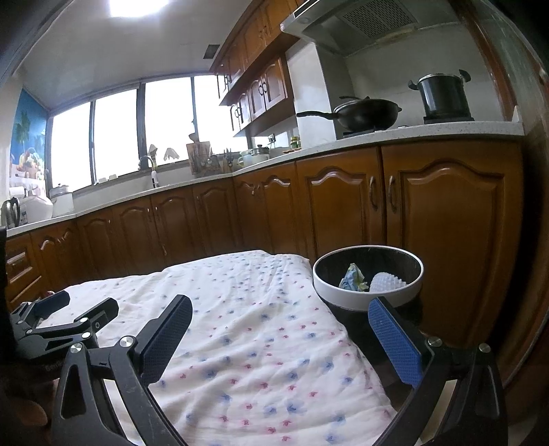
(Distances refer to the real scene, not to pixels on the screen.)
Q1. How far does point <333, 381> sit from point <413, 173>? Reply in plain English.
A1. Measured point to point, point <413, 173> and point <333, 381> are 0.56 m apart.

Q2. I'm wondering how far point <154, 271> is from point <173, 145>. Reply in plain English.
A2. Measured point to point, point <173, 145> and point <154, 271> are 1.35 m apart.

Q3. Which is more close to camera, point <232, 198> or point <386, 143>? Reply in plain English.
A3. Of point <232, 198> and point <386, 143>, the shallower in depth is point <386, 143>.

